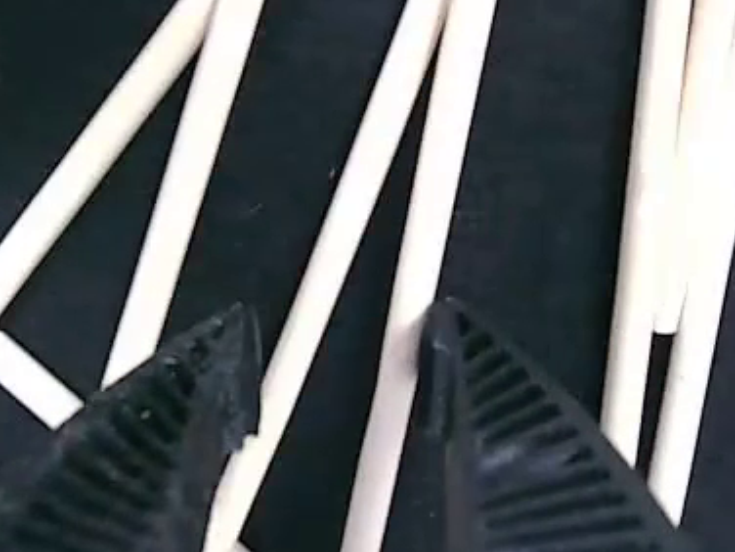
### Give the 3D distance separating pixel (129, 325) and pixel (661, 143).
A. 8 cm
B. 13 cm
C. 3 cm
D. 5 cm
A

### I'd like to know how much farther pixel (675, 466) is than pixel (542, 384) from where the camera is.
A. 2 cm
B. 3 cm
B

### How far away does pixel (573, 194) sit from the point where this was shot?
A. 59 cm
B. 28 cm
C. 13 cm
C

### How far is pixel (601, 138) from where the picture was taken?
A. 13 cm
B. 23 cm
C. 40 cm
A

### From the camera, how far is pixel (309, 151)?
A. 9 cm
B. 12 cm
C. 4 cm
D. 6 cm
B

